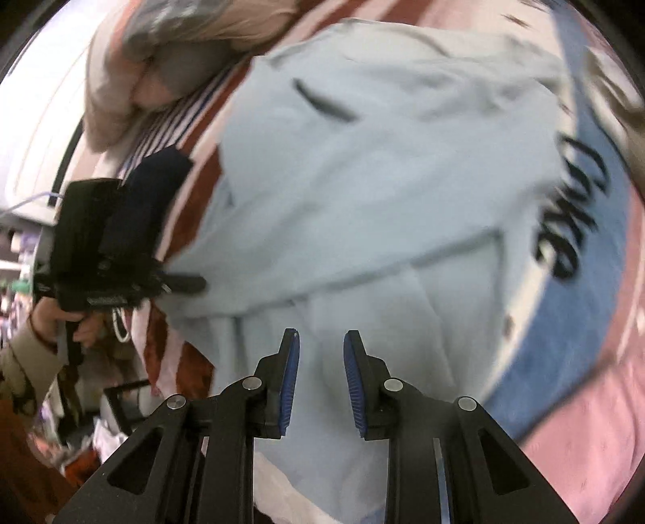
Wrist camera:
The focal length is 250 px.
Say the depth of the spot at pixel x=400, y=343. 15.8 cm
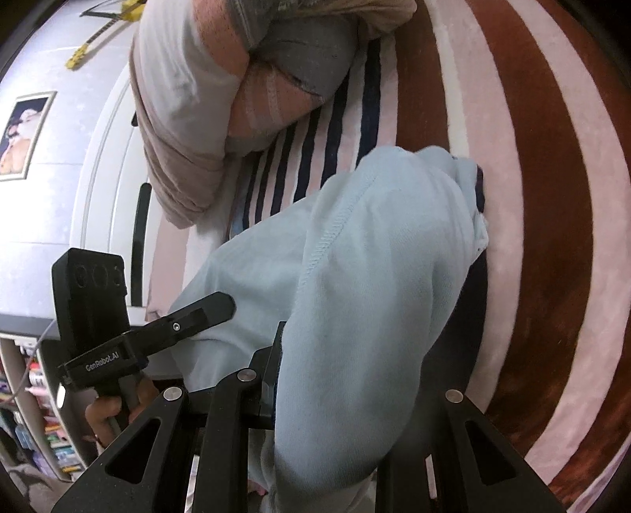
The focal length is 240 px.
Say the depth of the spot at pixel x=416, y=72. 23.1 cm
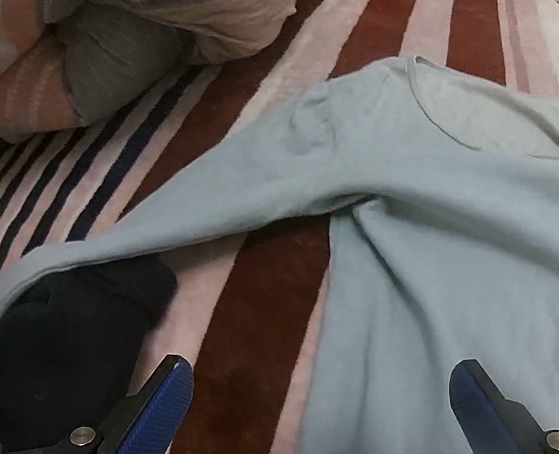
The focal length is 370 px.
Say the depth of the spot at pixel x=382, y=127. 34.0 cm
